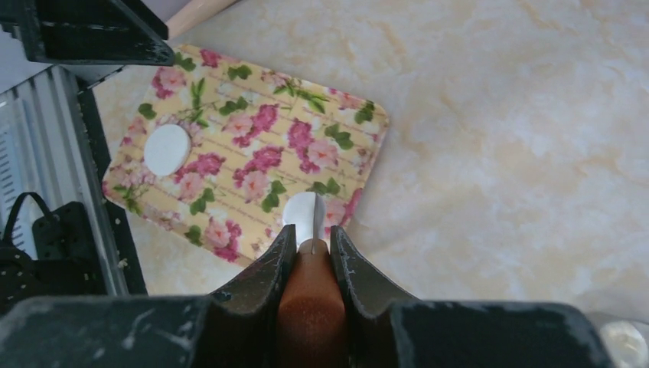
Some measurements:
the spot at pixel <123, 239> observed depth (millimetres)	403
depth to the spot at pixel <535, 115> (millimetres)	331
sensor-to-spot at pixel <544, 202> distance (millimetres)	314
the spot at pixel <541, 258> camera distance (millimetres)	305
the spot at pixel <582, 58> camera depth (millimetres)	332
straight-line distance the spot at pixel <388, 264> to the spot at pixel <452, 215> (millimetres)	80
